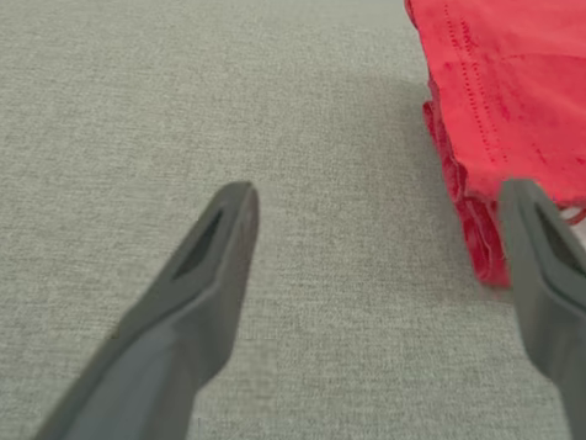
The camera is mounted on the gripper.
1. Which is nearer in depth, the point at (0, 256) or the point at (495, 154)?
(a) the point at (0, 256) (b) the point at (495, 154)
b
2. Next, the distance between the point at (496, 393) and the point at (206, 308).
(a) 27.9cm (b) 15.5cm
b
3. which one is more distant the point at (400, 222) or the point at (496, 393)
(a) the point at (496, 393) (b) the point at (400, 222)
b
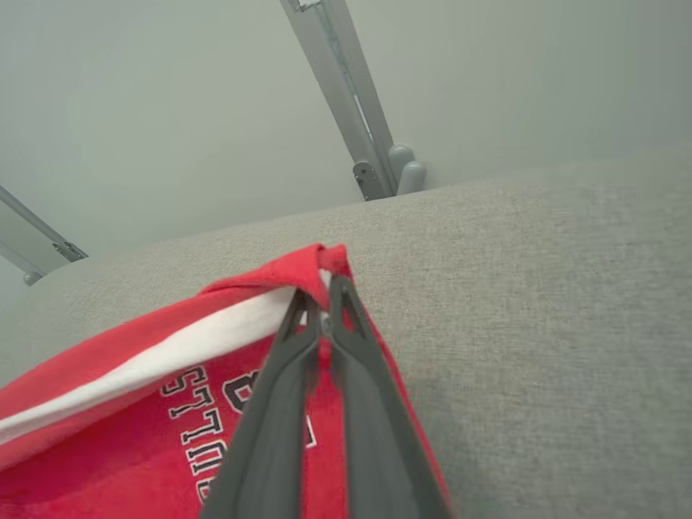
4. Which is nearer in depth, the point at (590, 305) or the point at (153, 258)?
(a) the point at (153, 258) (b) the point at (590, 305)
b
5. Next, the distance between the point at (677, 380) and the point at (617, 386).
2.0cm
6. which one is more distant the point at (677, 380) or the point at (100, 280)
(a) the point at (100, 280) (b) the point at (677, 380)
a
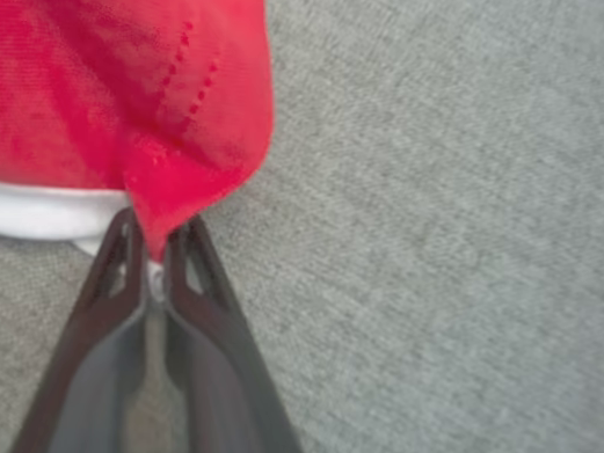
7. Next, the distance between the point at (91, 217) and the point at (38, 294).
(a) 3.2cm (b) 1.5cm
b
